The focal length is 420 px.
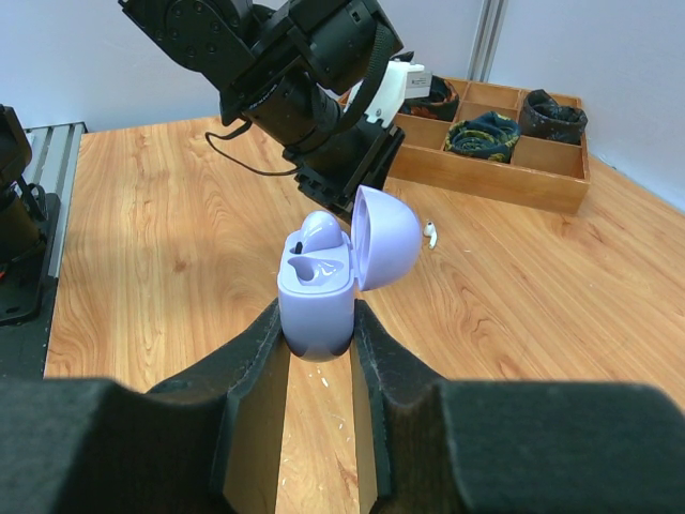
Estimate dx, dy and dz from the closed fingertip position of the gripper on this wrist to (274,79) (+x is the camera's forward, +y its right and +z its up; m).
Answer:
(0.139, -0.039, 0.141)

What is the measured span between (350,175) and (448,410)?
0.347 metres

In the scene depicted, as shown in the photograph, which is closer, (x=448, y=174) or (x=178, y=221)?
(x=178, y=221)

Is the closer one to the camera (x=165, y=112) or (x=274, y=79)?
(x=274, y=79)

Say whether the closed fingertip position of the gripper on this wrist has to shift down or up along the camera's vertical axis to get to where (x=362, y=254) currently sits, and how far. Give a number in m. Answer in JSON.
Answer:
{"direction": "up", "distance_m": 0.020}

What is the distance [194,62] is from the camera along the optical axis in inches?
10.76

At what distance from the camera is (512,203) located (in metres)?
0.519

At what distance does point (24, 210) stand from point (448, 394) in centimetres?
49.1

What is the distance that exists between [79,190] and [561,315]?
0.570m

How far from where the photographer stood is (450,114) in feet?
1.904

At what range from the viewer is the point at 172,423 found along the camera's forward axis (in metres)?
0.045

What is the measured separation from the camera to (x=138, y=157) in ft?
1.902

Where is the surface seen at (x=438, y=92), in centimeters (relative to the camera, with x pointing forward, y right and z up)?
(61.0, 14.6, 23.8)

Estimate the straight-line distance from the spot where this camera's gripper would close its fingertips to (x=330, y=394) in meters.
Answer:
0.198

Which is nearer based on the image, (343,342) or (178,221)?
(343,342)

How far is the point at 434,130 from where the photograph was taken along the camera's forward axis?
578 millimetres

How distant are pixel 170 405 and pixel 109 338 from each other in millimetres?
369

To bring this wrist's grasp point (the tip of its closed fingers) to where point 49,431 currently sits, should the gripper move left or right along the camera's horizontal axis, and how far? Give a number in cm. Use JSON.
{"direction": "left", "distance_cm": 1.6}

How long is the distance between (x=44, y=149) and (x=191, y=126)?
205 mm

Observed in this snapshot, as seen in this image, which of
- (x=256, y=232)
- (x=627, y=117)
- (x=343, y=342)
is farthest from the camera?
(x=627, y=117)

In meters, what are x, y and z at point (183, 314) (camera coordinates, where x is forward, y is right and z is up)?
(0.380, -0.142, -0.055)

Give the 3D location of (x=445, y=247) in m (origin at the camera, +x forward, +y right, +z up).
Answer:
(0.456, 0.116, 0.007)

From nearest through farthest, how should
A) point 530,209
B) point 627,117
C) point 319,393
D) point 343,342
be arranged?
point 343,342
point 319,393
point 530,209
point 627,117

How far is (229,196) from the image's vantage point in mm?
517

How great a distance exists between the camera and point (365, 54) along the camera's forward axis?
28.6 cm

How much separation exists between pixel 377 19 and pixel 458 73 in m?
0.629

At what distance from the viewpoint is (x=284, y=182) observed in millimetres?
542
